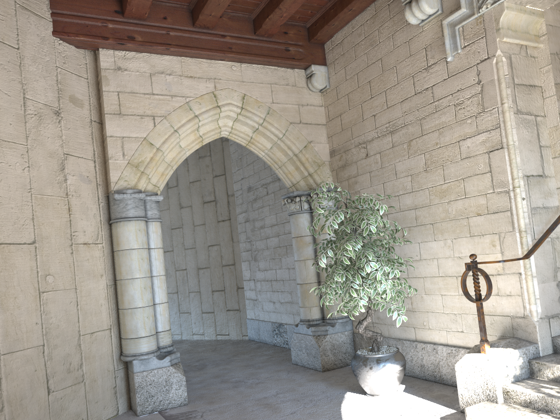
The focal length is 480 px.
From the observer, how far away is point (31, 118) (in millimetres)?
3374

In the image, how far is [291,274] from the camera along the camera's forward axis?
225 inches

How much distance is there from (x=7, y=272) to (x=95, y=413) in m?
1.27

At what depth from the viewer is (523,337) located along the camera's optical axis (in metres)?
3.09

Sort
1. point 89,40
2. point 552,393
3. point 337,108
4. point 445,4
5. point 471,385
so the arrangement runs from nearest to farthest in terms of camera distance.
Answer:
point 552,393 → point 471,385 → point 445,4 → point 89,40 → point 337,108

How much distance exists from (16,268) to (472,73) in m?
3.28

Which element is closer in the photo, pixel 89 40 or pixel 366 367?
pixel 366 367

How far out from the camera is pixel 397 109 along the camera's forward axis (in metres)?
3.96

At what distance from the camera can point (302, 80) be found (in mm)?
4804

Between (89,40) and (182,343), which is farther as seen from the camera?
(182,343)

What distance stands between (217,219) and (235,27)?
3382 millimetres

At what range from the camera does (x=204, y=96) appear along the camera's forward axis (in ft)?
14.1

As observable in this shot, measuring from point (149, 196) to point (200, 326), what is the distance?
3.84m

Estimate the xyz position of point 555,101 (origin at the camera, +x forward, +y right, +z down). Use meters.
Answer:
(3.20, 1.82, -0.86)

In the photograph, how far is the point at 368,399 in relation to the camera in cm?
352

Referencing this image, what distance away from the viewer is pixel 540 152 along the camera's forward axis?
319 cm

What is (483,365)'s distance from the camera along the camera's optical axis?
9.46 feet

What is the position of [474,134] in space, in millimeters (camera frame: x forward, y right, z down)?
(3312, 1329, -668)

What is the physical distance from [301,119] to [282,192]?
1232 mm

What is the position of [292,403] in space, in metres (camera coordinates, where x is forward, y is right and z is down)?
(3.63, 0.09, 1.28)

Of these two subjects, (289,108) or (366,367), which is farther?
(289,108)

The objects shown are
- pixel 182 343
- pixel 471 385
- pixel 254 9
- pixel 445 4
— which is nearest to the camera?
pixel 471 385

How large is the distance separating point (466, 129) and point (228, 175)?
4.31m
